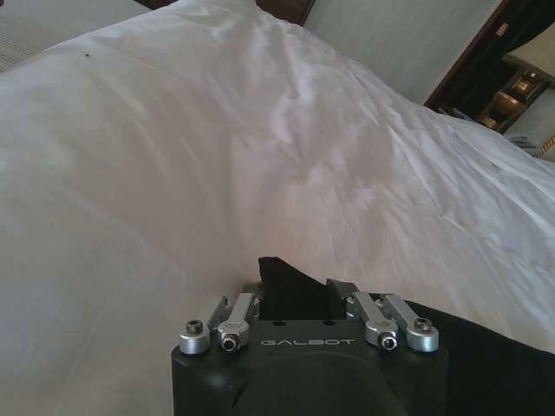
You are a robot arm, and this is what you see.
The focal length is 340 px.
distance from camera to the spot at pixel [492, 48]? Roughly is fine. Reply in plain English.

Relative to the camera, the spot at pixel [492, 48] sits at a depth of 308 centimeters.

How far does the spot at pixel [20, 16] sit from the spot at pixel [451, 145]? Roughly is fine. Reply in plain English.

Measured in 3D, the distance from the spot at pixel [451, 145] to the spot at pixel [20, 16] is 112 centimeters.

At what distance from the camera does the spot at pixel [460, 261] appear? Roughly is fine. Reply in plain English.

The camera is separated from the spot at pixel [460, 261] by 35 centimeters.

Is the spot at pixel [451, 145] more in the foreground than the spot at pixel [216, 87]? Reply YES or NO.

NO.

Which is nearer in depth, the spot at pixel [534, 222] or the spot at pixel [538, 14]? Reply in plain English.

In this photo, of the spot at pixel [534, 222] and the spot at pixel [538, 14], the one closer to the camera is the spot at pixel [534, 222].

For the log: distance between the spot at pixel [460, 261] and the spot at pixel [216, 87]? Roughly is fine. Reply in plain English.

Taking depth into account, the spot at pixel [460, 261] and the spot at pixel [216, 87] are 32 centimeters apart.

